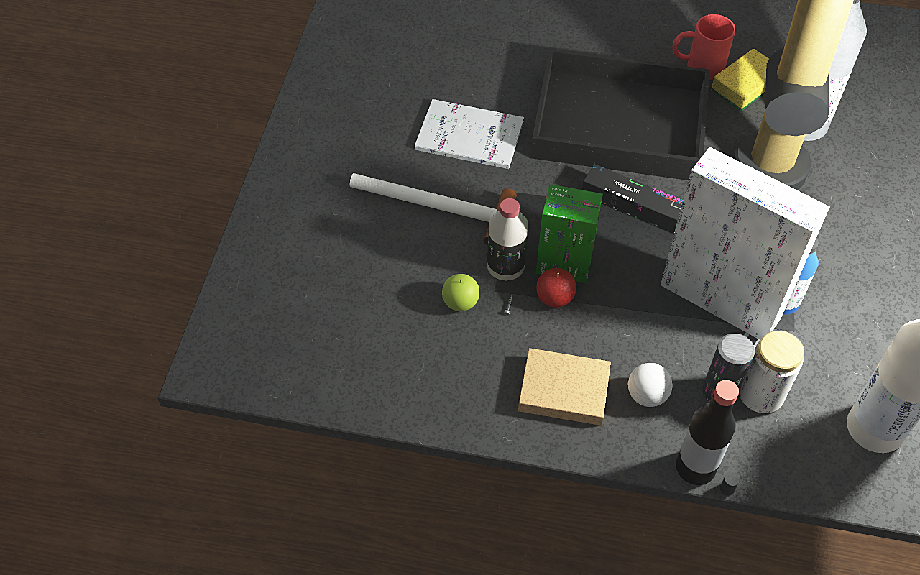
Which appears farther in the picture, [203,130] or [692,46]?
[203,130]

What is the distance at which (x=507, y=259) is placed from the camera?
1.826 m

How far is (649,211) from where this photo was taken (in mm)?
1919

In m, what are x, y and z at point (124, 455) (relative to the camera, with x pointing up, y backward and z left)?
(-0.363, -2.451, 0.725)

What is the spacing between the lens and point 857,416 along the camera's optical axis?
1683 millimetres

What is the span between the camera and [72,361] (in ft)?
8.476

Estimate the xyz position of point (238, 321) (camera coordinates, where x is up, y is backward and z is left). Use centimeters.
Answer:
(-5.5, -182.5, 35.7)

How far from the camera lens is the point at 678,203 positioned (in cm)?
192.0

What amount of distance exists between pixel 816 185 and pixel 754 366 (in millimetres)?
483

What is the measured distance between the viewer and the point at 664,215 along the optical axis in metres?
1.907

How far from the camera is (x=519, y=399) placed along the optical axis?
174.8 centimetres

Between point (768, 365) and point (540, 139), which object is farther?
point (540, 139)

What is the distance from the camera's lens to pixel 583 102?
2.102 m

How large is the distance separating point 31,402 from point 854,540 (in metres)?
1.801

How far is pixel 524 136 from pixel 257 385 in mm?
676

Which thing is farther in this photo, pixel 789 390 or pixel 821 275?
pixel 821 275

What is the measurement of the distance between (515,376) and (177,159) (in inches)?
58.80
